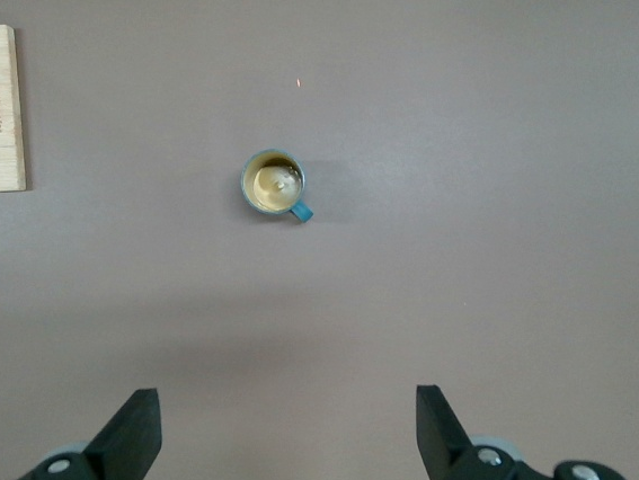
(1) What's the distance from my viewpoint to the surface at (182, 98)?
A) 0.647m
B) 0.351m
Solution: A
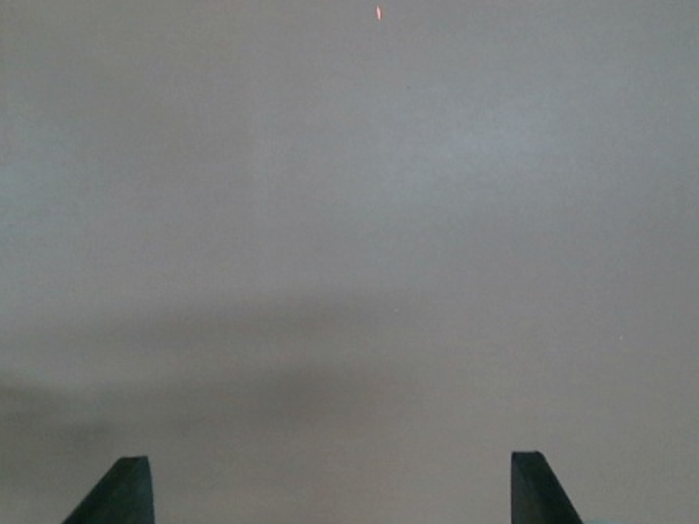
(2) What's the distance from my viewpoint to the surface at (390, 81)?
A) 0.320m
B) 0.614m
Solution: B
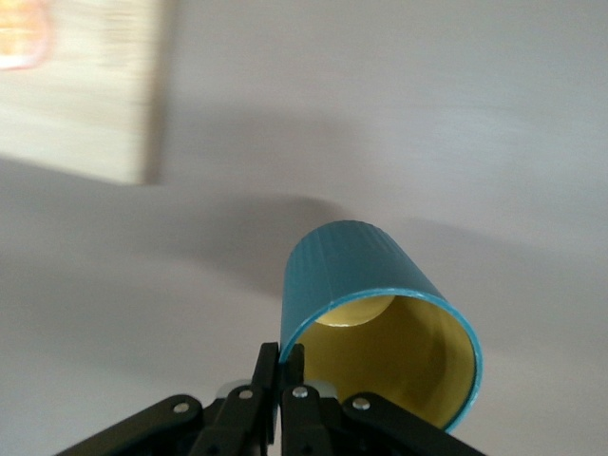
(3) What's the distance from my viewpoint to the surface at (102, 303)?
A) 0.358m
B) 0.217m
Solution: A
